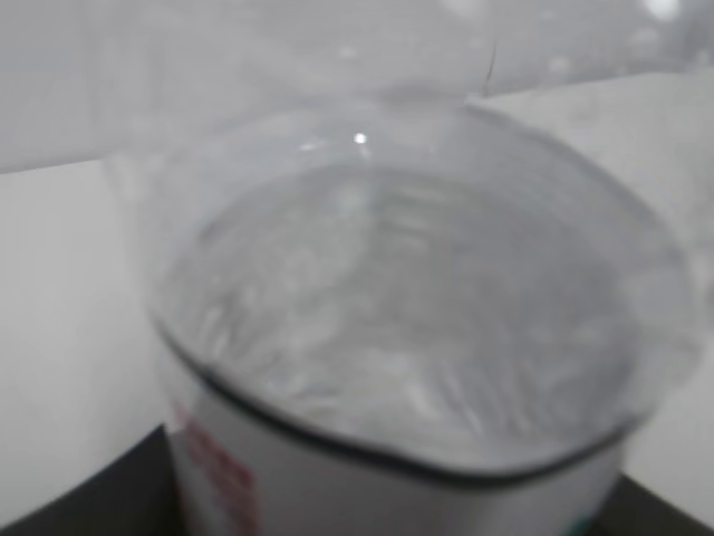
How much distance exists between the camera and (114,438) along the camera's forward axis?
0.163 meters

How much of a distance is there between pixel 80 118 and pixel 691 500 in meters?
0.333

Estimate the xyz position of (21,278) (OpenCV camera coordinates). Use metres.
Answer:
(-0.137, 0.012, 0.227)

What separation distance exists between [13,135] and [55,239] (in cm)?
9.1

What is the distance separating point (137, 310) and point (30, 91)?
164 mm

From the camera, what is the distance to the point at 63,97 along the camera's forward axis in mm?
307

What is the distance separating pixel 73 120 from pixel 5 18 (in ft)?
0.195

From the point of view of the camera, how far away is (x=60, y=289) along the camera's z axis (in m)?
0.222

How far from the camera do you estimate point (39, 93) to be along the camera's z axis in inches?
11.80

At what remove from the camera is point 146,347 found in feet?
0.646

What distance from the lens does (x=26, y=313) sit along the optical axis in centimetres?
20.9

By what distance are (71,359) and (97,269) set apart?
0.179ft

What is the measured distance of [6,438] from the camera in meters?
0.161

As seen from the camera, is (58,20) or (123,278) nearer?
(123,278)

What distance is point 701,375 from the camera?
0.647 feet

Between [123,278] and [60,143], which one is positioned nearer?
[123,278]

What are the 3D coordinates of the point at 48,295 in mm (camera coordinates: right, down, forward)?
(-122, 18, 218)

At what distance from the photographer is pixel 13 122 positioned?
300 millimetres

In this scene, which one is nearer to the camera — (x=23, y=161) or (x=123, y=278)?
(x=123, y=278)

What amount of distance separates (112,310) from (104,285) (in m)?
0.019

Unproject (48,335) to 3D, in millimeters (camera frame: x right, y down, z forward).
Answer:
(-111, 31, 199)
